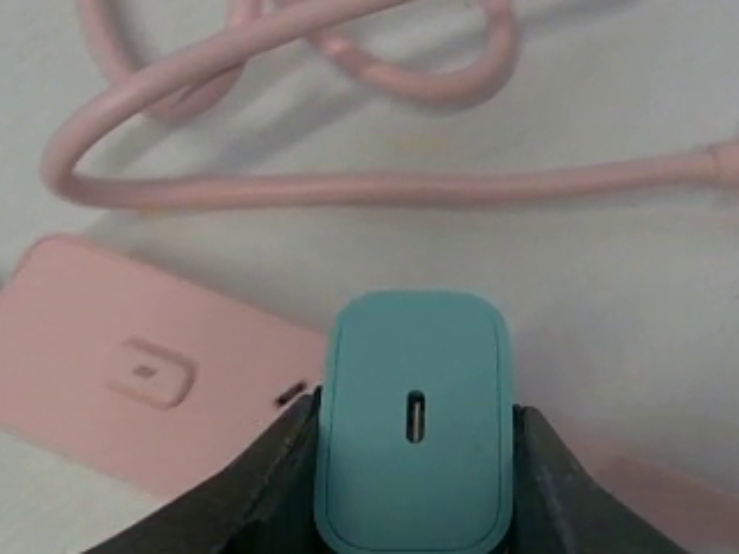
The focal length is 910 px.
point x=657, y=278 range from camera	0.224 m
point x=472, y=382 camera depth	0.129 m
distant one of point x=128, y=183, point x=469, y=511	point x=128, y=183
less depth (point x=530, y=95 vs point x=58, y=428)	point x=58, y=428
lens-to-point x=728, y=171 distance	0.212 m
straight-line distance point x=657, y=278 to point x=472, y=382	0.112 m
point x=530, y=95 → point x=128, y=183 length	0.106 m
